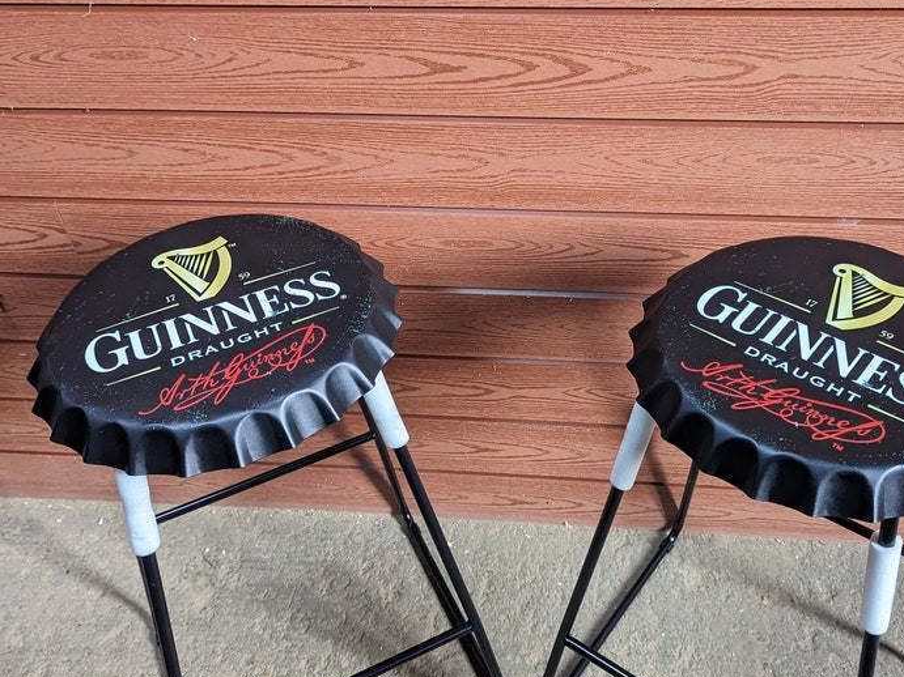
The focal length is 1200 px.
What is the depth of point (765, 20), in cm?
148.9
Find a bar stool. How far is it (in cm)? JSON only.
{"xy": [814, 442], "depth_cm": 117.3}
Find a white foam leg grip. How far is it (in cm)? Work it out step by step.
Location: (881, 586)
Edges: (871, 635), (895, 536)
Size in pixels = sqrt((895 - 871)^2 + (635 - 536)^2) = 102 px
Physical size ≈ 10.8 cm
Depth = focal length * physical size / size in pixels = 1200 * 10.8 / 102 = 127.1 cm
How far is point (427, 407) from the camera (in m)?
1.954
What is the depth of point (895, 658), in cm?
183.6
